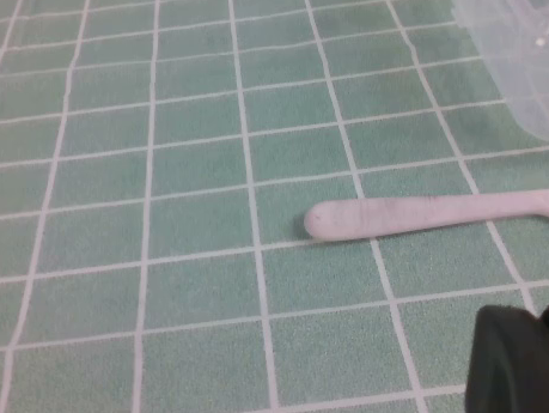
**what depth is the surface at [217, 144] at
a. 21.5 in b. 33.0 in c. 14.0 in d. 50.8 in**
c

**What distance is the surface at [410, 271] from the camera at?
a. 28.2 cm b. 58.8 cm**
a

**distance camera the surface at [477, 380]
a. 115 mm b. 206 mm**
a

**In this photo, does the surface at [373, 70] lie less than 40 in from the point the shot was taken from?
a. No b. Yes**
b

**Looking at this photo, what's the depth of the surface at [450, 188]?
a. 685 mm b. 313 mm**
b

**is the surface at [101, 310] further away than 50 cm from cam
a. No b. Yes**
a

